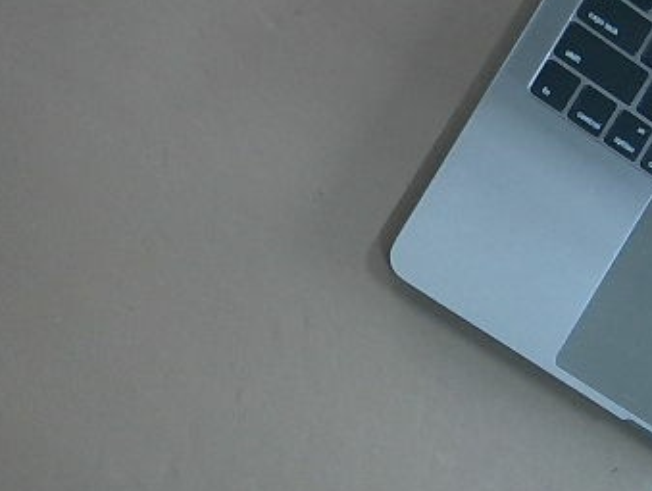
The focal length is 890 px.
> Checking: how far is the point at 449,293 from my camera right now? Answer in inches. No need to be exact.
15 in
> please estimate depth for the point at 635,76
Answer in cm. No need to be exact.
38 cm
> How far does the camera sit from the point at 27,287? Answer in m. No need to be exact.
0.34 m
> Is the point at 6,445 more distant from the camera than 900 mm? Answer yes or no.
No
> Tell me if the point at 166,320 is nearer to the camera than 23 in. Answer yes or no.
Yes
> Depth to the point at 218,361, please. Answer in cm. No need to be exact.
36 cm
